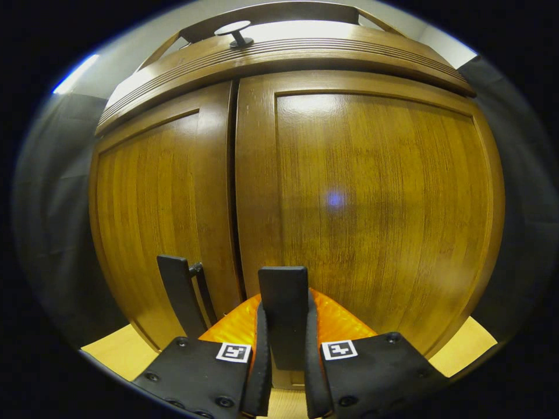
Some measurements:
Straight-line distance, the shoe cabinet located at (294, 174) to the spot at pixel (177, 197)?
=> 10 centimeters
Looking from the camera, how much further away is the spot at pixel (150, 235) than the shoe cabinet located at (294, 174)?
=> 4 centimeters
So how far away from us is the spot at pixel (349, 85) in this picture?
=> 10 centimeters
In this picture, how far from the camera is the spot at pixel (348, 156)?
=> 12 centimeters
